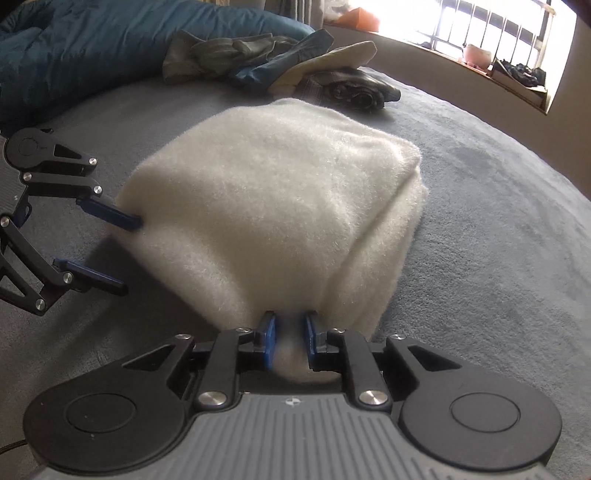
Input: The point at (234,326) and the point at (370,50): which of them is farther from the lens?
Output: The point at (370,50).
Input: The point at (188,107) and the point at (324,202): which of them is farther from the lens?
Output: The point at (188,107).
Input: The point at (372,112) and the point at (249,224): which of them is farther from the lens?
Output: The point at (372,112).
